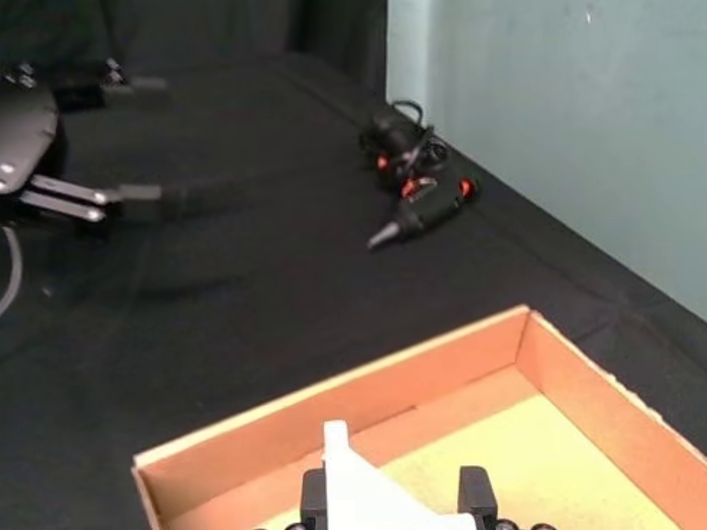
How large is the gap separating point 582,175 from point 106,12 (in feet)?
2.133

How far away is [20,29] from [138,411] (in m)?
0.626

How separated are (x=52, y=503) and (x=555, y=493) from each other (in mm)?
221

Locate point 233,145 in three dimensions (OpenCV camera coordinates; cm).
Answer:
(-10.9, -10.8, 51.8)

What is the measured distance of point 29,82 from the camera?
0.282 m

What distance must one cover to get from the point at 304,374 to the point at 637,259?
0.557 meters

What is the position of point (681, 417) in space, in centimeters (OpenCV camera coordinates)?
(17.1, 7.9, 28.7)

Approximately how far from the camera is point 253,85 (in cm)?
64.0

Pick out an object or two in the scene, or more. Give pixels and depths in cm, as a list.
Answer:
- box floor [584,494]: 24.7 cm
- angle iron [375,524]: 13.5 cm

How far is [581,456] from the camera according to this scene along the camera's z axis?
26.4cm

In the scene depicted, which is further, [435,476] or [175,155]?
[175,155]

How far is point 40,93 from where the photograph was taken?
27.8 centimetres

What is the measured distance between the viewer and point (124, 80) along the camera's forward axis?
30.1 centimetres

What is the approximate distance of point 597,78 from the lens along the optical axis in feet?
2.277

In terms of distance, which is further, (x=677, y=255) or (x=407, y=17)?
(x=407, y=17)

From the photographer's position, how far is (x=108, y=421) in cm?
27.2

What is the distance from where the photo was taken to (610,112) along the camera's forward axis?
2.258 ft

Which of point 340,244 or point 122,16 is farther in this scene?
point 122,16
